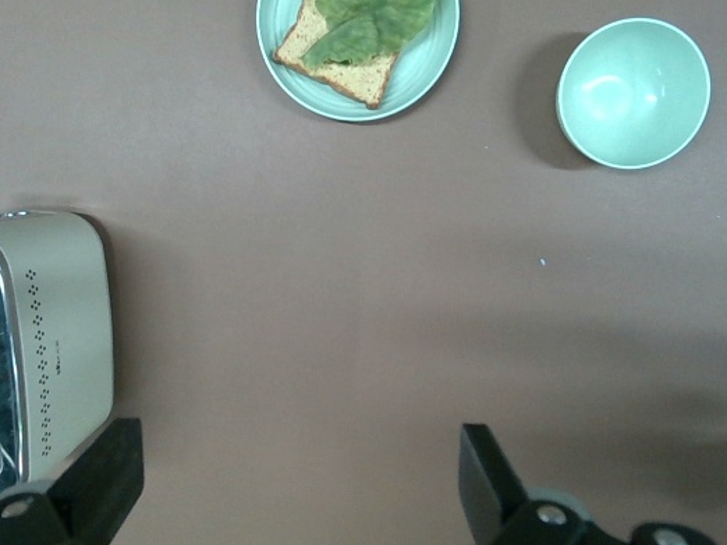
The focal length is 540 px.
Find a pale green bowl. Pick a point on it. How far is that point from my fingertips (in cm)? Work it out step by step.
Where the fingertips would meet: pixel (301, 452), depth: about 16.4 cm
Pale green bowl: pixel (632, 89), depth: about 52.5 cm
Ahead = object depth - fingertip depth = 52.5 - 16.4 = 36.1 cm
Right of the fingertips: about 30.2 cm
Down from the fingertips: about -21.8 cm
Straight-line distance = sqrt(ahead^2 + right^2 + down^2) = sqrt(36.1^2 + 30.2^2 + (-21.8)^2) = 51.9 cm
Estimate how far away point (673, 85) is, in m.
0.506
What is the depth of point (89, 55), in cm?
57.0
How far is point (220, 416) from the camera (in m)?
0.611
